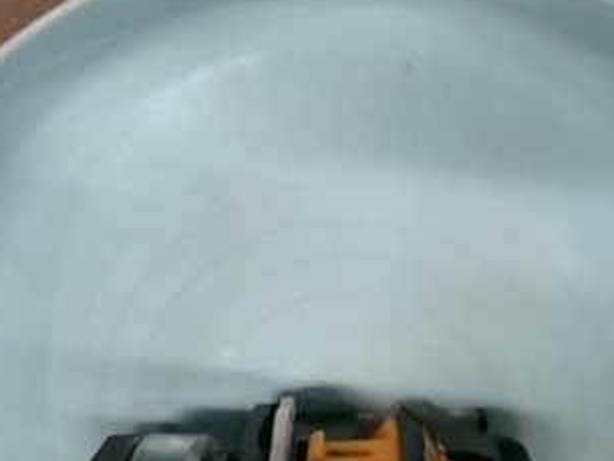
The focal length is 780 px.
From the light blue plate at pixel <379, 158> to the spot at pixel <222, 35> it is 3 cm.
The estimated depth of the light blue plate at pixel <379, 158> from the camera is 14 cm.
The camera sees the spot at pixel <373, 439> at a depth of 14 cm.
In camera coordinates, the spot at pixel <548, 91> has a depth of 13 cm.
